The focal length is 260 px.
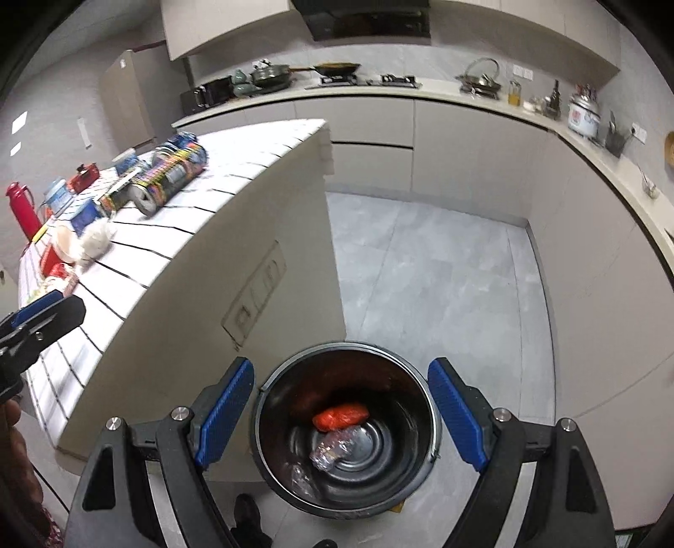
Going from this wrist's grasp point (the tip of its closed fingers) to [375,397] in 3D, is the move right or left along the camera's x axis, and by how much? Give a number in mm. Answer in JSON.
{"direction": "right", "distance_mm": 67}

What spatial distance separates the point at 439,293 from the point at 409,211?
0.685 meters

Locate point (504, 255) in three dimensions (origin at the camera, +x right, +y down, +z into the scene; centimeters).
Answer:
(98.1, -20.2, 128.9)

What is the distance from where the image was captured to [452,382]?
0.092 m

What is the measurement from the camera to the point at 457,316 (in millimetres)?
1093

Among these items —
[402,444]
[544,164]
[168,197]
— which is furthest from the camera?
[544,164]

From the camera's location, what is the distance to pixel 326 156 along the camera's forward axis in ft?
1.683

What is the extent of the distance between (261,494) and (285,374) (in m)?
0.763

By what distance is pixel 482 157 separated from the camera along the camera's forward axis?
3.937 feet

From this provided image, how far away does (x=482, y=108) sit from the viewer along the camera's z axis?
0.981m

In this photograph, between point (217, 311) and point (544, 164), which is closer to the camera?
point (217, 311)

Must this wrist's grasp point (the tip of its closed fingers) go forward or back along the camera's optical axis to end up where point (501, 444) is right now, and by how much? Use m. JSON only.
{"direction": "back", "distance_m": 0.072}

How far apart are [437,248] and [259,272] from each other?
1.196 metres

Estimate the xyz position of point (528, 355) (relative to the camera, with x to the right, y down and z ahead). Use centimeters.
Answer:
(85.4, 29.5, 90.8)

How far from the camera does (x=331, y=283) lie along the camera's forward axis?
0.773 meters

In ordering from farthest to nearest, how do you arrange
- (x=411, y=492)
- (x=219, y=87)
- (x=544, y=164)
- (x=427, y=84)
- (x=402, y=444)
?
(x=219, y=87)
(x=427, y=84)
(x=544, y=164)
(x=402, y=444)
(x=411, y=492)

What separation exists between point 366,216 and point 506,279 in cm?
94.2

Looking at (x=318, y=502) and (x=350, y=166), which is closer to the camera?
(x=318, y=502)

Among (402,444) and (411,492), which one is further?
(402,444)

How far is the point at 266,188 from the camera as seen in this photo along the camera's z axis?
34.1 cm

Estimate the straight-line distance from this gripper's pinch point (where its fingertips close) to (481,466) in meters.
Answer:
0.086

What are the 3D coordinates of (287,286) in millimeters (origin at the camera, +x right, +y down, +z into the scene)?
(-103, -7, 518)

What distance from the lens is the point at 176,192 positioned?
29.6cm

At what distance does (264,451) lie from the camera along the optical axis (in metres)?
0.268

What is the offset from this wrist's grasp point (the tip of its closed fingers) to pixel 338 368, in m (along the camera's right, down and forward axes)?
(0.000, 0.083, 0.251)

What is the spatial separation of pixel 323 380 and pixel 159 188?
376 mm

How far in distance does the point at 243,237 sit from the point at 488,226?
1.619 metres
